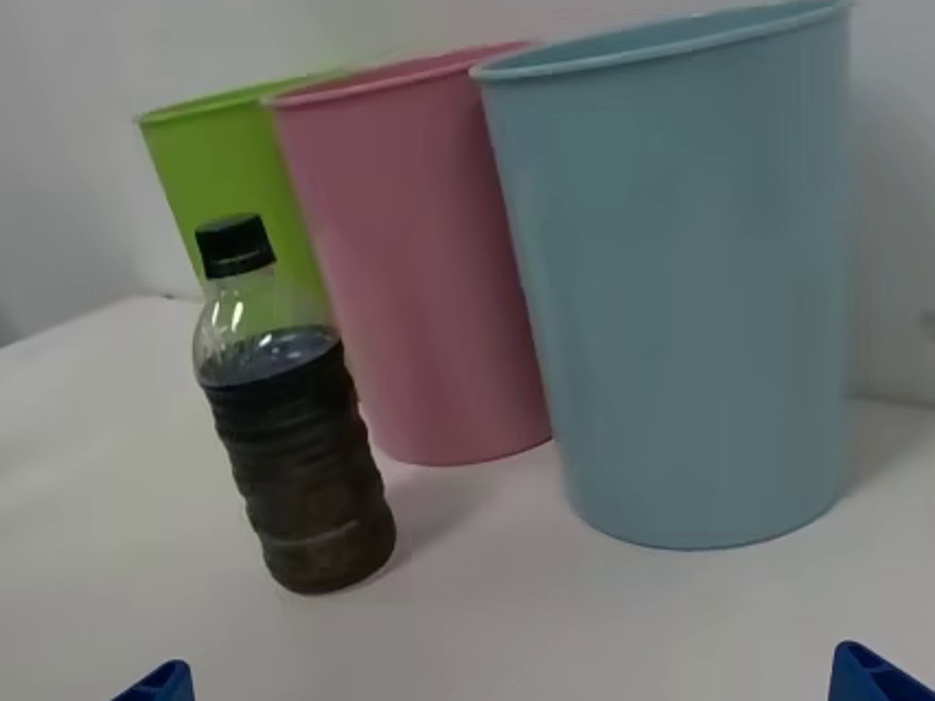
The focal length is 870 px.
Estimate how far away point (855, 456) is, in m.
0.453
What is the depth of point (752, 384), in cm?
36.6
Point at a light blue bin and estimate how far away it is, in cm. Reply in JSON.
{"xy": [679, 239], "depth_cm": 33.6}
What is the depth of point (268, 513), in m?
0.414
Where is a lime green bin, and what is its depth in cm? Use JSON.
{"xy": [222, 152], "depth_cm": 54.2}
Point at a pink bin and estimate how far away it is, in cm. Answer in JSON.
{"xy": [401, 200], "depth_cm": 45.0}
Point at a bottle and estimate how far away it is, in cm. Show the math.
Location: (276, 380)
Edge pixels: (222, 220), (344, 586)
Span in the image = √((344 − 222)² + (586 − 220)²) = 386 px
Physical span ≈ 18.3 cm
Distance = focal length × physical span / span in the image = 870 × 18.3 / 386 = 41.2 cm
